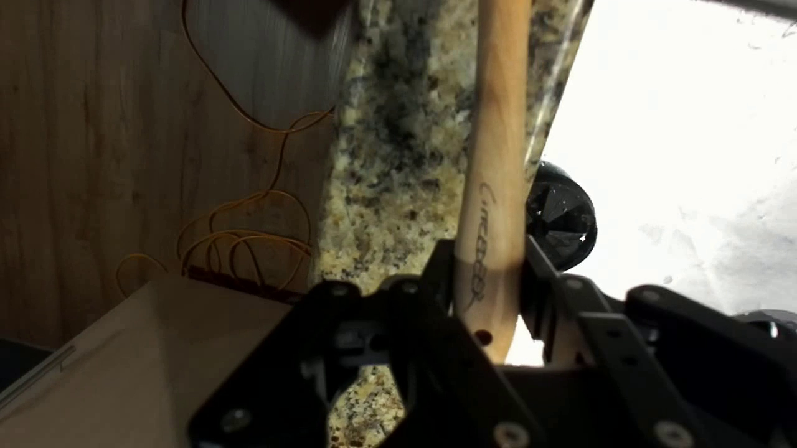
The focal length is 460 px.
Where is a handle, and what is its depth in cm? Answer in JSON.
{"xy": [488, 249], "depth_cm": 14.6}
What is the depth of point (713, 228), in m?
0.36
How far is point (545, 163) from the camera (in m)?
0.36
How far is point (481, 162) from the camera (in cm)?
14.7
